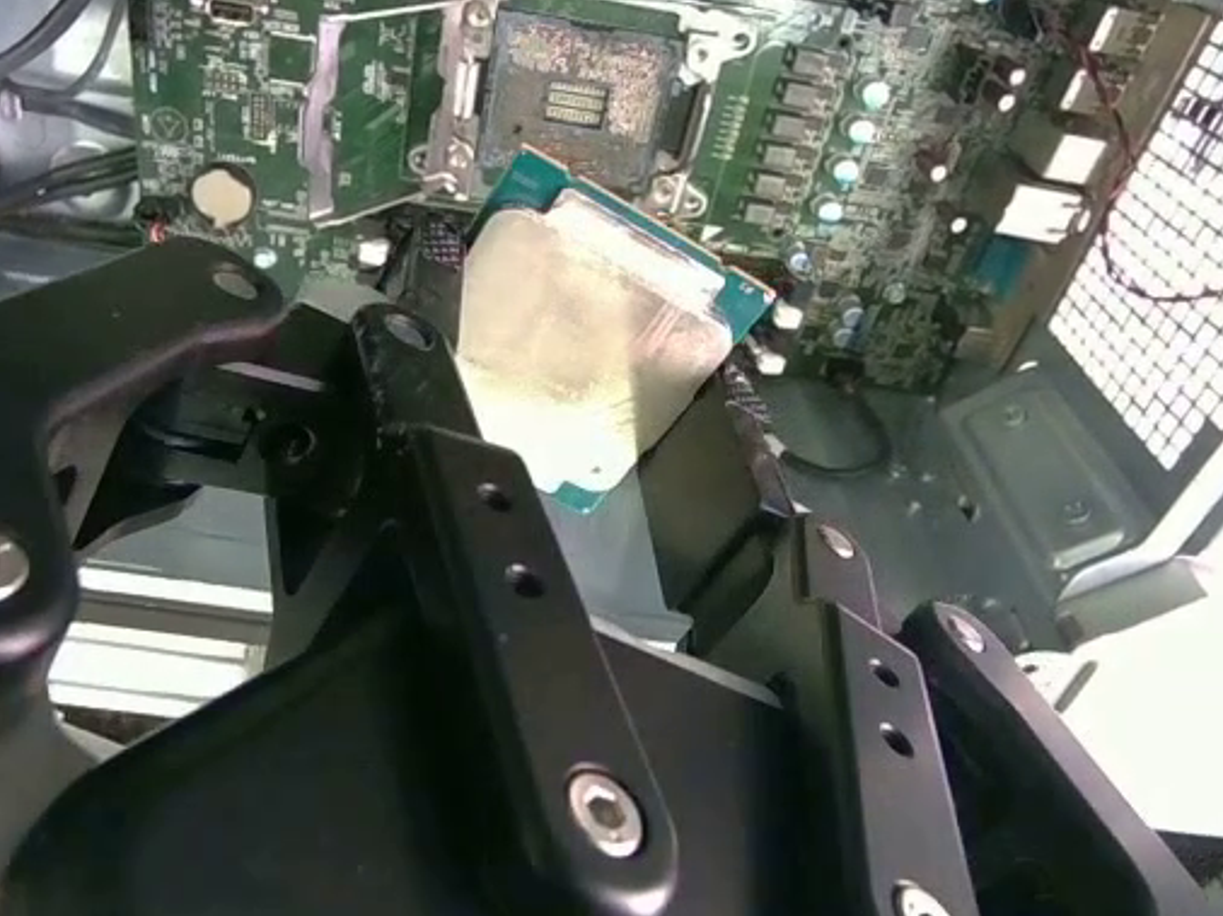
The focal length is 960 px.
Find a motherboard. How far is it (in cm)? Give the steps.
Pixel: (789, 32)
Opposite edges: (138, 106), (1105, 106)
Size in pixels = 1105 - 138 = 967 px
Real size: about 30.5 cm
Depth = focal length * real size / size in pixels = 960 * 30.5 / 967 = 30.3 cm
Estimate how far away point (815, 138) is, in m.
0.314
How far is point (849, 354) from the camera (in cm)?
36.2
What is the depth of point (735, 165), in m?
0.321
